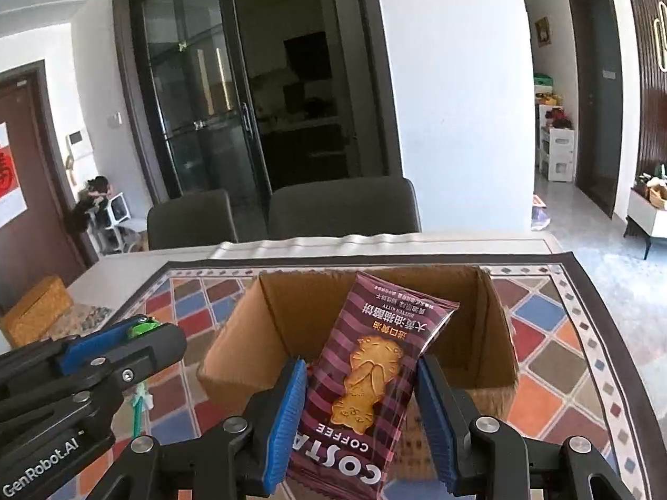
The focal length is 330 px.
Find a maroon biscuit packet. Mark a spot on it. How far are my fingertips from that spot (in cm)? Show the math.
Where the fingertips would meet: pixel (362, 365), depth ~ 12.9 cm
Maroon biscuit packet: pixel (362, 377), depth ~ 11.2 cm
Forward = object depth - fingertip depth = 11.2 - 12.9 = -1.7 cm
Right of the fingertips ~ 0.0 cm
Down from the fingertips ~ 0.0 cm
Straight-line distance = sqrt(forward**2 + right**2 + down**2) = sqrt((-1.7)**2 + 0.0**2 + 0.0**2) = 1.7 cm
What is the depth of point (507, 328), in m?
0.22
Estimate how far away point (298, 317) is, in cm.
35.3
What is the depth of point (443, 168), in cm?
132.9
